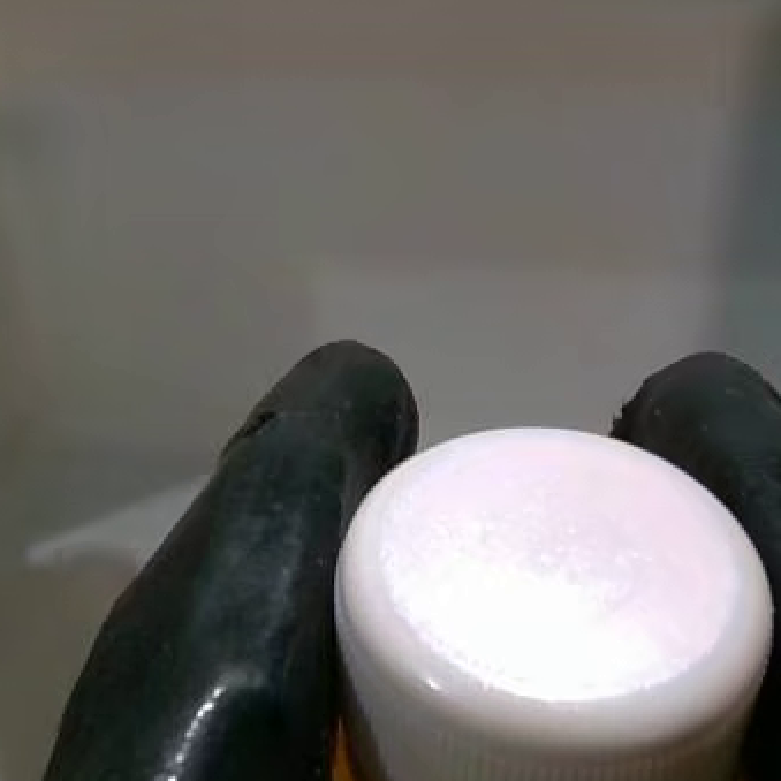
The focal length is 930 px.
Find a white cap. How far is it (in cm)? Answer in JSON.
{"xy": [556, 611], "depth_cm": 5.9}
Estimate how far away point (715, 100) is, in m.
0.304
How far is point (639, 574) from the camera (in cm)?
6.1
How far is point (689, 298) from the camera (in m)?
0.343
